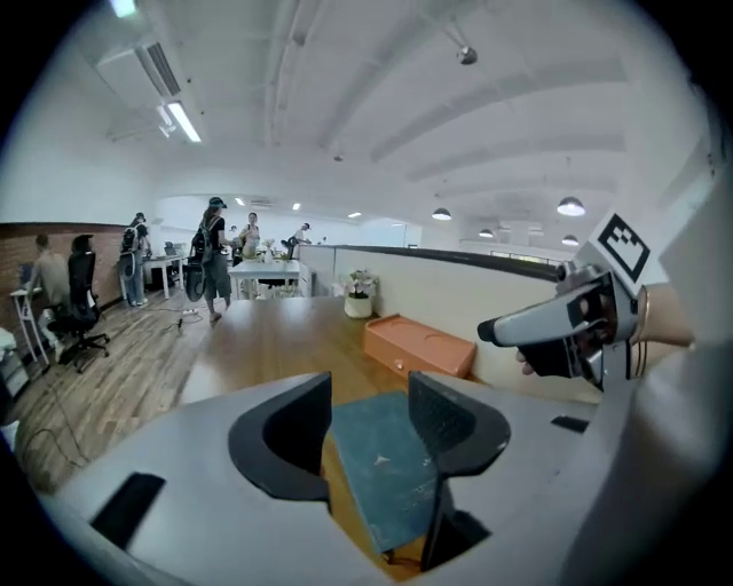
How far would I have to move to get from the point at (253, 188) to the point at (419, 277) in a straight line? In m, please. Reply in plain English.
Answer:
The segment joining the point at (253, 188) and the point at (419, 277) has a length of 4.6 meters.
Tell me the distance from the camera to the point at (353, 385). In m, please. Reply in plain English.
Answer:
The photo places the point at (353, 385) at a depth of 0.3 meters.
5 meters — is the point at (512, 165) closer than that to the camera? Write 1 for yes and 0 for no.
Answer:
1
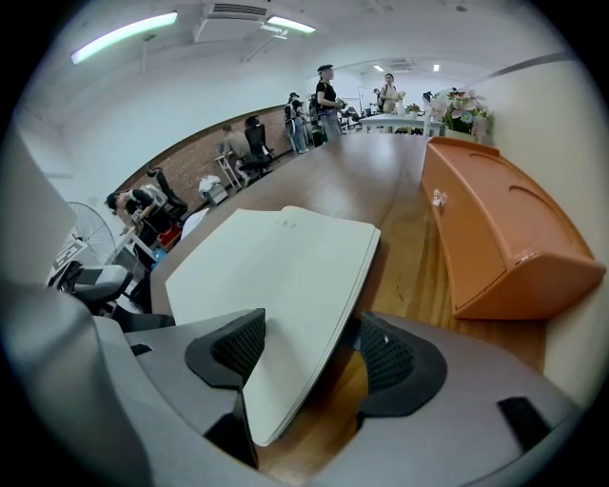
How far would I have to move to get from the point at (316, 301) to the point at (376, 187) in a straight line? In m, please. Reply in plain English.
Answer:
The segment joining the point at (316, 301) and the point at (376, 187) has a length of 0.2 meters.
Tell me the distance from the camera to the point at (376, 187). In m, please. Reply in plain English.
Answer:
The photo places the point at (376, 187) at a depth of 0.2 meters.
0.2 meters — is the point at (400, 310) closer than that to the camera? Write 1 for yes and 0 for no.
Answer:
1
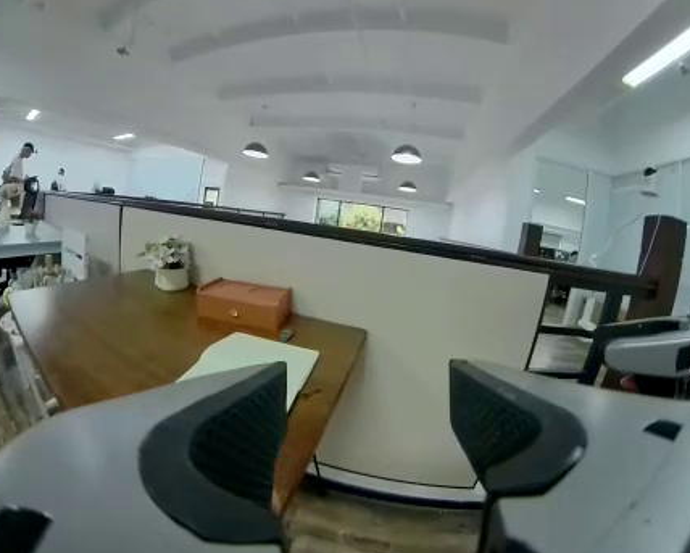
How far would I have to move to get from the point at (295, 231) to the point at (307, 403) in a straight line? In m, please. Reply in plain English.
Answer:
The segment joining the point at (295, 231) and the point at (307, 403) has a length of 0.5 meters.
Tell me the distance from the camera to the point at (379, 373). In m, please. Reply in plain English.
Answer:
The photo places the point at (379, 373) at a depth of 0.7 meters.
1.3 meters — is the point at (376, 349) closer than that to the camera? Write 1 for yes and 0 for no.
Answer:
1
